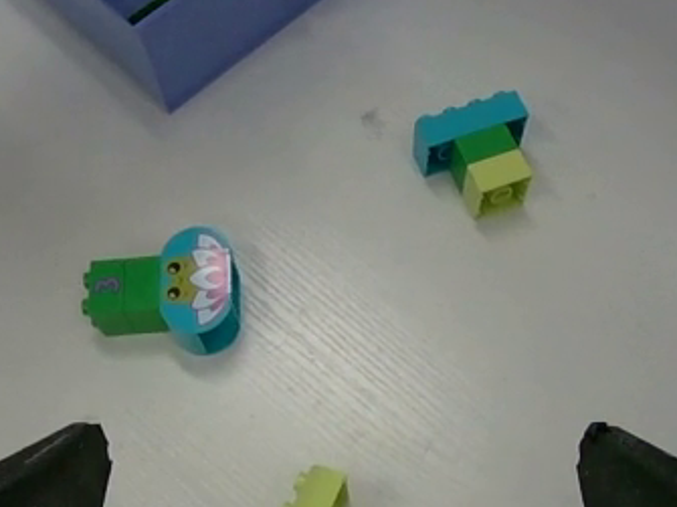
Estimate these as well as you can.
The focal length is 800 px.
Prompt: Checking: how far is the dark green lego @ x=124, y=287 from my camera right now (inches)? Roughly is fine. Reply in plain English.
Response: I'd say 16 inches.

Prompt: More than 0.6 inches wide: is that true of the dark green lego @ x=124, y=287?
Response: yes

